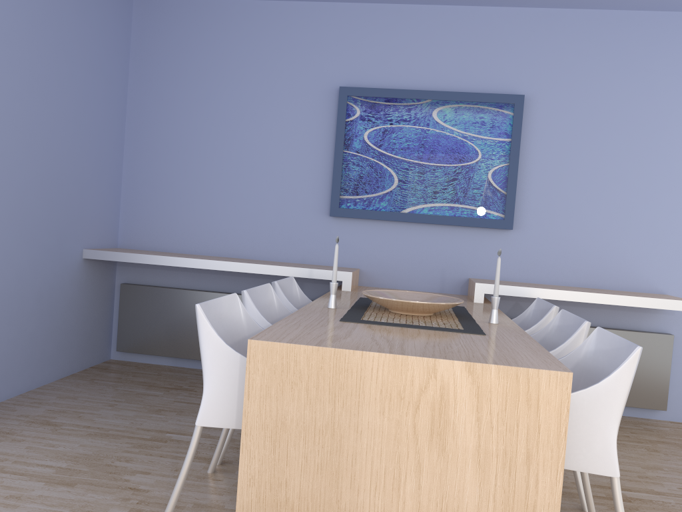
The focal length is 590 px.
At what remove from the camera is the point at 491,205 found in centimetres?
399

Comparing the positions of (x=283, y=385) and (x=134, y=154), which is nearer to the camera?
(x=283, y=385)

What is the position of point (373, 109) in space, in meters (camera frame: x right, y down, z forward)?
(0.22, -1.01, 4.08)

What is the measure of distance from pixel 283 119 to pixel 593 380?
9.21 feet

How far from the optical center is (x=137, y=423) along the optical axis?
3107 millimetres

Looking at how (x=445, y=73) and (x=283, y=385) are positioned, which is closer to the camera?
(x=283, y=385)

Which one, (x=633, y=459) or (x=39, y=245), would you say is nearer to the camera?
(x=633, y=459)

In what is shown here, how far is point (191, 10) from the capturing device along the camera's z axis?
4.30 meters

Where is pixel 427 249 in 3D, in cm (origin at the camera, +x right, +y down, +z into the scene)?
(61, -5, 412)

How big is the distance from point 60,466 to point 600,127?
371 centimetres

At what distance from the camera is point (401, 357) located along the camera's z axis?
1829 mm

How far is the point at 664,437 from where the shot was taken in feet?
11.7

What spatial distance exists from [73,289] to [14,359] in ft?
2.13

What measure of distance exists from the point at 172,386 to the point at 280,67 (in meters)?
2.33

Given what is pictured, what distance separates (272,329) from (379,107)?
2.40 meters

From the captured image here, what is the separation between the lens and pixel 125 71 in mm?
4325

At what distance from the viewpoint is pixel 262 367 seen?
1.89 m

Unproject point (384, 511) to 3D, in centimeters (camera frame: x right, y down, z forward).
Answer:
(14, 80, 185)

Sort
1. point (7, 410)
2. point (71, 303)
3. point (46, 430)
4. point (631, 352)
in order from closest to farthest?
point (631, 352) < point (46, 430) < point (7, 410) < point (71, 303)

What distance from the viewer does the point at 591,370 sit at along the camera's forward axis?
2.29m

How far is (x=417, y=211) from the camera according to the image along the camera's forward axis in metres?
4.06

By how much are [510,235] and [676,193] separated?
1098 mm

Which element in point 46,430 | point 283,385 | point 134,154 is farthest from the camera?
point 134,154
